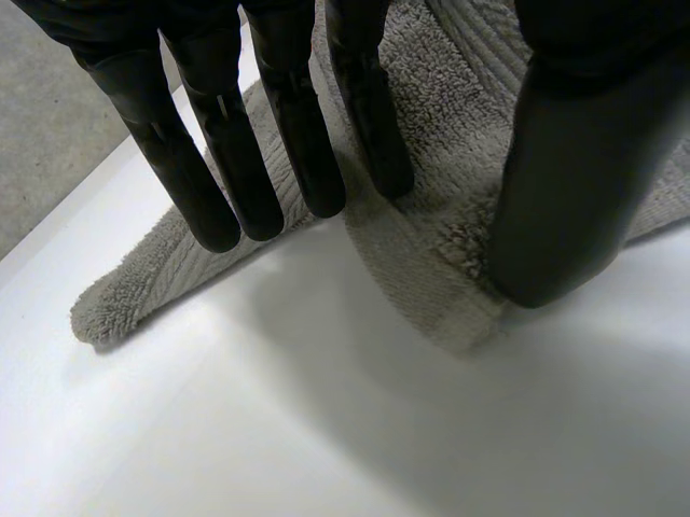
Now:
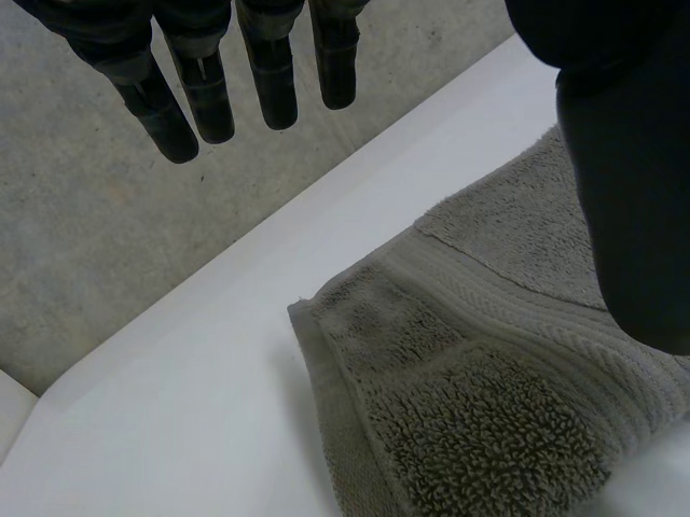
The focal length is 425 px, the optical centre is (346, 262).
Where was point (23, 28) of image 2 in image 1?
out of view
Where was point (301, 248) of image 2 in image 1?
[90, 216]
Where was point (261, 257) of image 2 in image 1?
[53, 237]
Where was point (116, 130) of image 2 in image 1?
out of view
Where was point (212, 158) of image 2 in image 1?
out of view
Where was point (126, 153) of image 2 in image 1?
out of view
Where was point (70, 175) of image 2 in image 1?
out of view
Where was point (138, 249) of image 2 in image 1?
out of view
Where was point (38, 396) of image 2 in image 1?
out of view
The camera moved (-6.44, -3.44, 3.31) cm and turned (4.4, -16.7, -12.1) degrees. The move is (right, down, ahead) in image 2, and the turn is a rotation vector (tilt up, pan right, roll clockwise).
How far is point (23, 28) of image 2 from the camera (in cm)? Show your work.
Match in image 1: out of view, so can't triangulate
Depth ≈ 48.3 cm
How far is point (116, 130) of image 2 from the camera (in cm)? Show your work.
Match in image 1: out of view, so can't triangulate
Depth ≈ 54.0 cm
